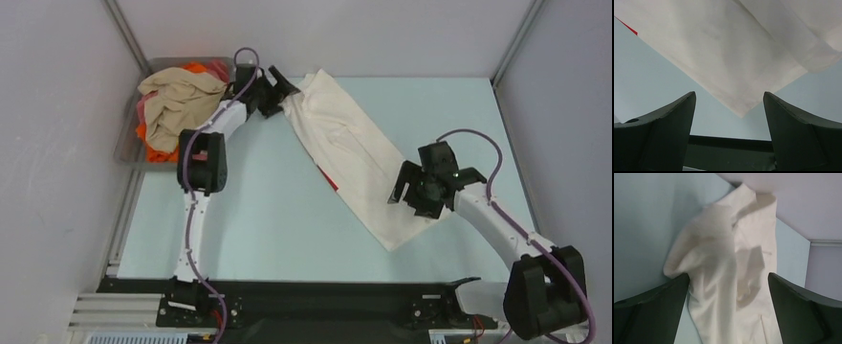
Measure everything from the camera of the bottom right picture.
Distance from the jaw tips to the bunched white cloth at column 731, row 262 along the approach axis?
Around 1.5 centimeters.
